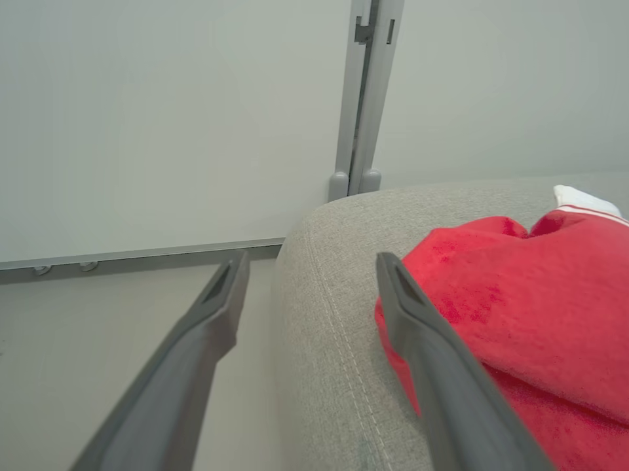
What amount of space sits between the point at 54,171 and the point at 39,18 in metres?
0.236

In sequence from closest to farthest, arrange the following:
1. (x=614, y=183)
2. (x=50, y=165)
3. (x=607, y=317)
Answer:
(x=607, y=317)
(x=614, y=183)
(x=50, y=165)

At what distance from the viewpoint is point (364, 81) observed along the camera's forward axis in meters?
0.559

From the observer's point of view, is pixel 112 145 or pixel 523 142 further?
pixel 523 142

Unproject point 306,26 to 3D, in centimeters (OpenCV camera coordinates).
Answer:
(-1.1, -31.6, 47.8)

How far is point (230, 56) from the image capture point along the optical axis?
0.480 m

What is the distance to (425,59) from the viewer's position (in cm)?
54.4

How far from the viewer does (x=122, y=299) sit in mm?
653

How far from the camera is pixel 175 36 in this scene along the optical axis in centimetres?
44.8

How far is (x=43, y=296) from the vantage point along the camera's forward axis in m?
0.645

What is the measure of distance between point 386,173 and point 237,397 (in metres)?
0.503

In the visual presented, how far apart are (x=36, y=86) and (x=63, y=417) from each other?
506 mm

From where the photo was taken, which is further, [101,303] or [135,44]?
[101,303]

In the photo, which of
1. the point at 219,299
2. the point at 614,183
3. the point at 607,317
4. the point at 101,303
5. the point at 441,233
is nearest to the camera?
the point at 219,299

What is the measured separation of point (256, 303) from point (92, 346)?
0.310 m

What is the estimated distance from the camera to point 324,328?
26.2 centimetres

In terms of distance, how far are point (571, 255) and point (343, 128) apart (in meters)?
0.491

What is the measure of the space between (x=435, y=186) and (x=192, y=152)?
1.334 feet

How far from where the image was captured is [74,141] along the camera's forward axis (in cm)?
50.2

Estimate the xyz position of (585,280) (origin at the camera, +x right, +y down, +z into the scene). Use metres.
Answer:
(0.120, 0.020, 0.144)

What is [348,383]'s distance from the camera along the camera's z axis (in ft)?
0.727

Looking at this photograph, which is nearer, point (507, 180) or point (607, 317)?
point (607, 317)

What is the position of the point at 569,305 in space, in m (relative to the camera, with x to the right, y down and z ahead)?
(0.108, 0.030, 0.138)
